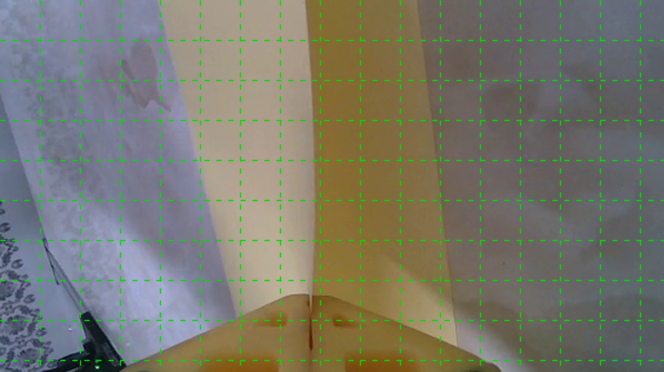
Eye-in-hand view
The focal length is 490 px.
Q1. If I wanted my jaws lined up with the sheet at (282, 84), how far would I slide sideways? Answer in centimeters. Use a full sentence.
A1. The sideways correction needed to align the end effector with the sheet at (282, 84) is 0.6 cm left.

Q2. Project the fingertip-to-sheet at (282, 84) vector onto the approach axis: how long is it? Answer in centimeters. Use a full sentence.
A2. The gripper's remaining advance to be level with the sheet at (282, 84) is 3.9 cm.

